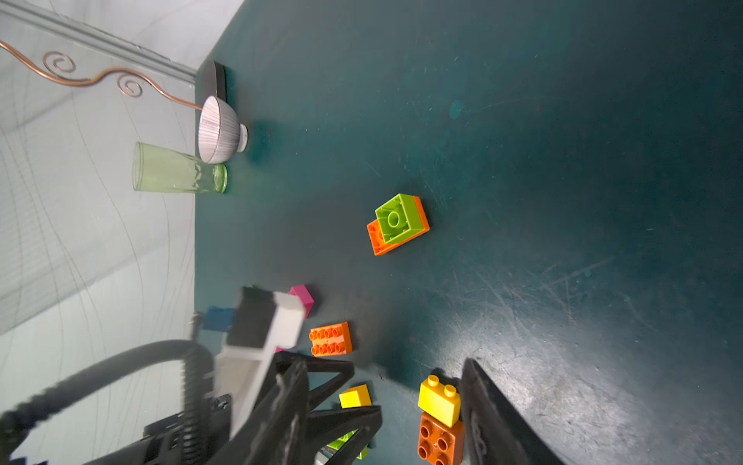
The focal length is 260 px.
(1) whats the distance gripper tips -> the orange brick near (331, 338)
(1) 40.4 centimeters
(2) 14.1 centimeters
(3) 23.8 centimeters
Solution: 3
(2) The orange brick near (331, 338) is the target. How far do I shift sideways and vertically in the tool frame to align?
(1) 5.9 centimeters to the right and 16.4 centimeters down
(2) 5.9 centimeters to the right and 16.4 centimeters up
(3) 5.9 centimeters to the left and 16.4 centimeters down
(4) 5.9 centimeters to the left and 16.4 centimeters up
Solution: 3
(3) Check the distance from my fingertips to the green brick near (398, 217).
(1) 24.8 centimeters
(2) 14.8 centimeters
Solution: 2
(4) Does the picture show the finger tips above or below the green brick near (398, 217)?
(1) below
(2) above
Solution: 1
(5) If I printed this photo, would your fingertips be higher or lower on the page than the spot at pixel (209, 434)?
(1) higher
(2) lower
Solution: 1
